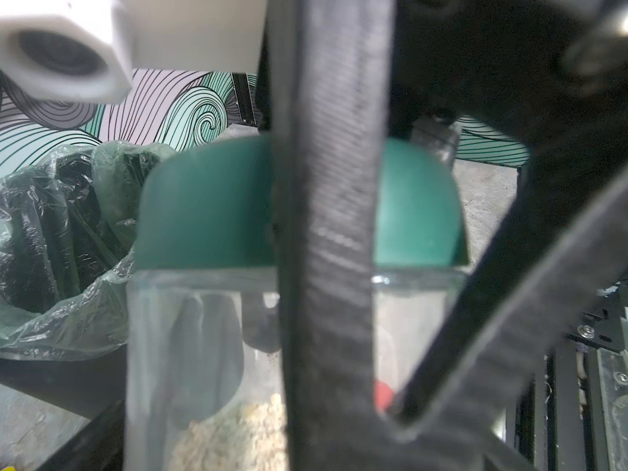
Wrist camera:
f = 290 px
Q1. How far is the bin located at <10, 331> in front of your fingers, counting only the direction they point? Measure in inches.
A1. I'd say 1.9 inches.

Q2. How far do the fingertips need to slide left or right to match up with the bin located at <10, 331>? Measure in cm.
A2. About 13.9 centimeters left.

